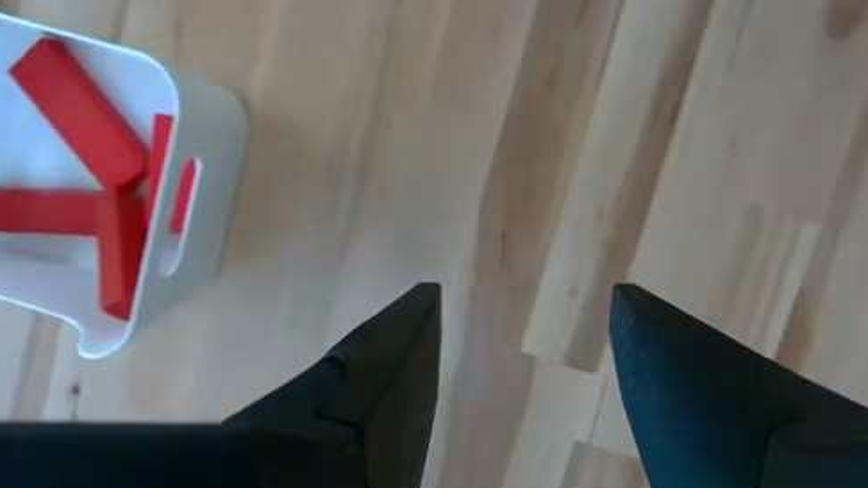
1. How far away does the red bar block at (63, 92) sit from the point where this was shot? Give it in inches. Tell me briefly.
Along the camera's viewing axis, the red bar block at (63, 92) is 12.3 in out.
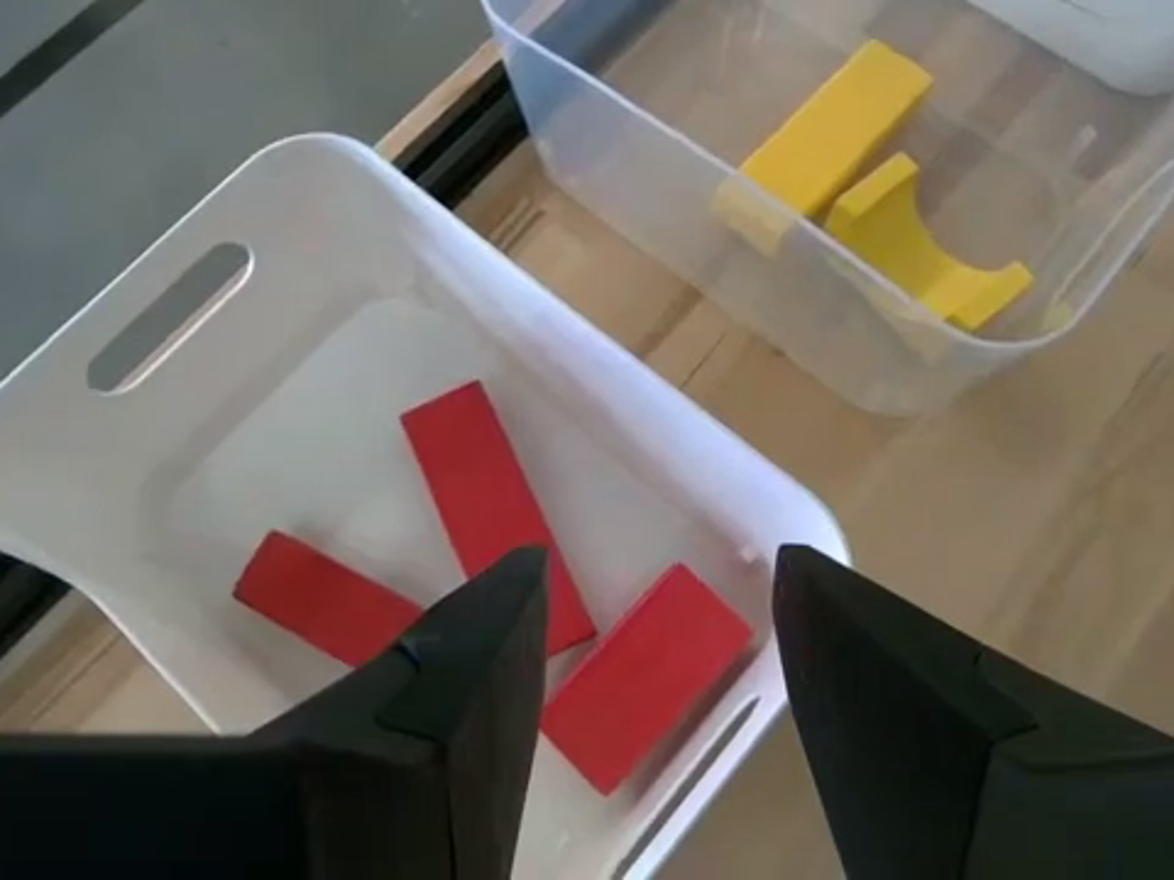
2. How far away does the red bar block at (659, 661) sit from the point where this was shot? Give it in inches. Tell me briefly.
Along the camera's viewing axis, the red bar block at (659, 661) is 8.7 in out.
